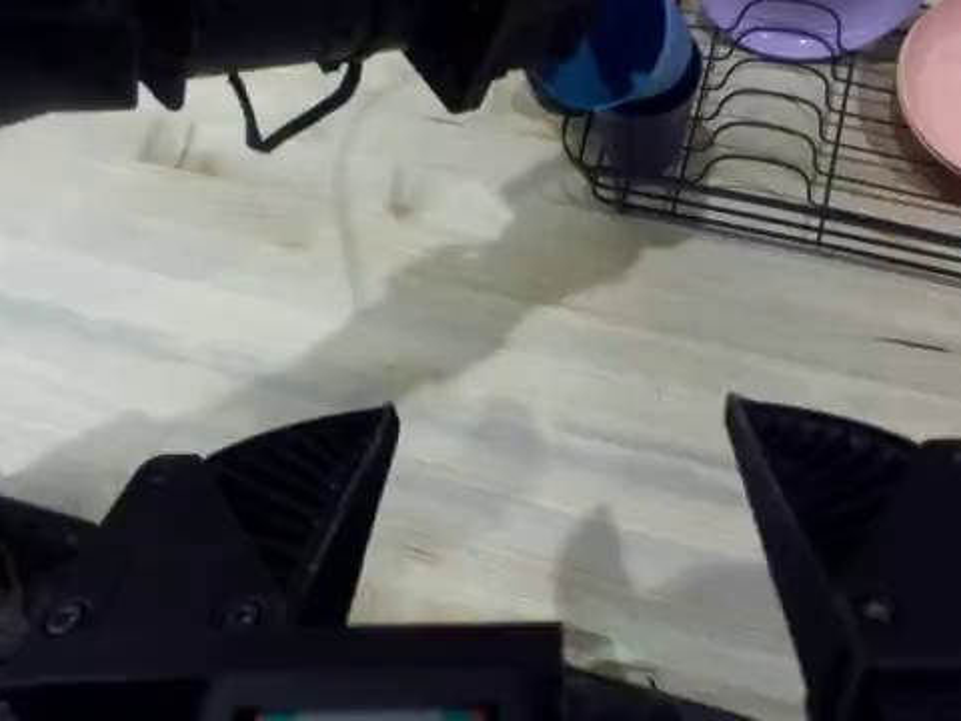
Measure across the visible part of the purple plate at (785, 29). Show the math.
Real size ~ 12.7 cm
Edges: (721, 30), (893, 30)
Size in pixels = 893 - 721 = 172 px
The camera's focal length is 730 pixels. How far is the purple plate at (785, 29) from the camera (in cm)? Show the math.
Depth = focal length * real size / size in pixels = 730 * 12.7 / 172 = 53.9 cm
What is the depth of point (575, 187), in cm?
58.6
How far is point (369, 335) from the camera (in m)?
0.571
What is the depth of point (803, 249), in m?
0.558
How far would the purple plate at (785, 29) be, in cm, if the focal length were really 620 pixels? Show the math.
Depth = focal length * real size / size in pixels = 620 * 12.7 / 172 = 45.8 cm
